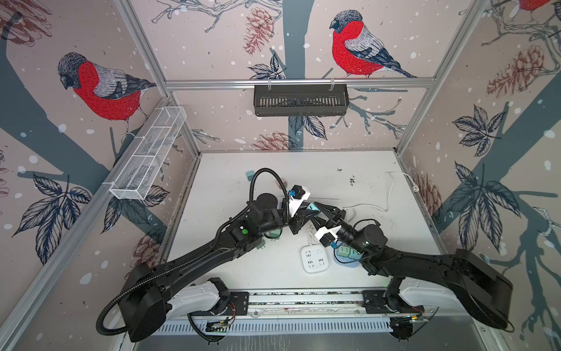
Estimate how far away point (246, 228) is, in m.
0.57
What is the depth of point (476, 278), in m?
0.47
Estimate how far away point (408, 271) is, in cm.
54.3
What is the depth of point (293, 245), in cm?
88.6
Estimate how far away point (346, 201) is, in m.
0.98
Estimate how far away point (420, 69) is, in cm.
91.1
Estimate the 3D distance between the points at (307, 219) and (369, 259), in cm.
20.6
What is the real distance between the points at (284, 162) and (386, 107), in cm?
60.0
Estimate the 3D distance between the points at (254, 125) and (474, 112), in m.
0.93
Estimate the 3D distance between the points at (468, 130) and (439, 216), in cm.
39.4
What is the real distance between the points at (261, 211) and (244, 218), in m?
0.10
